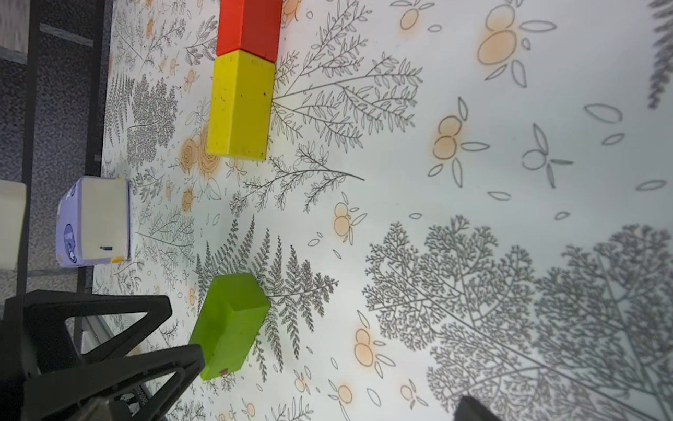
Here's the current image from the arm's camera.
Input: So how far away from us is the surface at (56, 101) in this picture, in inches? A rough figure will do. Leave out the unit.
Output: 19
Input: The surface at (114, 153) is further than the yellow block seen at (239, 105) by how much, in inches? A rough figure will do. Leave out the unit.
Output: 10
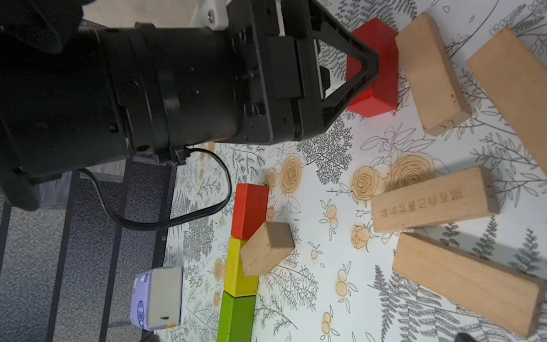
Input: So how far away from us is the surface at (380, 145) in this picture, in inches? A rough figure will do. Leave out the unit.
Output: 9
Input: The red block seen at (376, 99) is further than the surface at (3, 82) by how much, in inches? A rough figure will do. Leave out the unit.
Output: 3
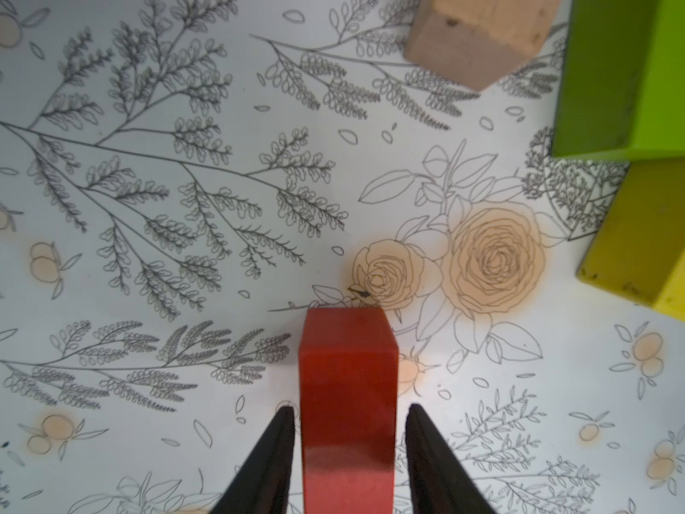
Input: So how far away from us is the plain wood block seen at (472, 35) in this picture, in inches? A rough figure will do. Leave out the unit.
Output: 3
Input: The surface at (561, 457) is further than the surface at (424, 452) by how much, in inches? A rough figure will do. Leave out the unit.
Output: 2
